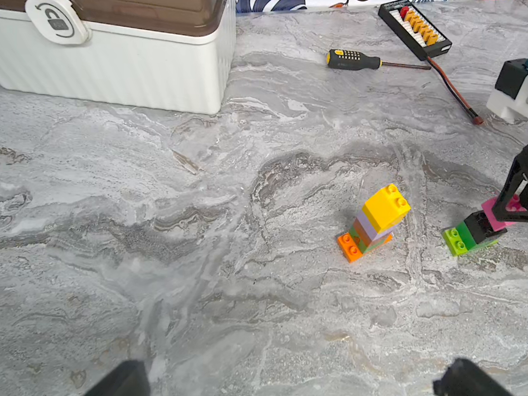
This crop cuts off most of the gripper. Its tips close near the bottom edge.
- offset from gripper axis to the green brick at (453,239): right 0.20 m, then down 0.14 m
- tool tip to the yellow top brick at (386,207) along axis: 0.22 m
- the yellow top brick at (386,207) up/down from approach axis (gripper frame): down 0.07 m
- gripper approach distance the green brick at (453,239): 0.28 m
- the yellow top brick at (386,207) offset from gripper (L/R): right 0.09 m
